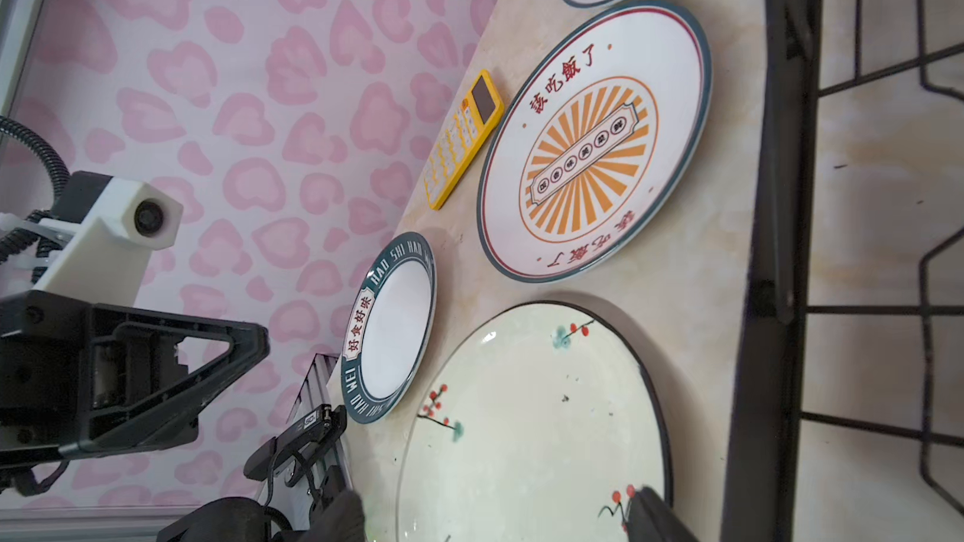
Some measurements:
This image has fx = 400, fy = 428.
Tell me whether the cream floral plate at (536, 436) is left or right of the end effector.
Answer:
right
Along the line the hand is pointing, how far ahead of the fingertips does the cream floral plate at (536, 436) lie? No need to be exact.
Answer:
128 mm
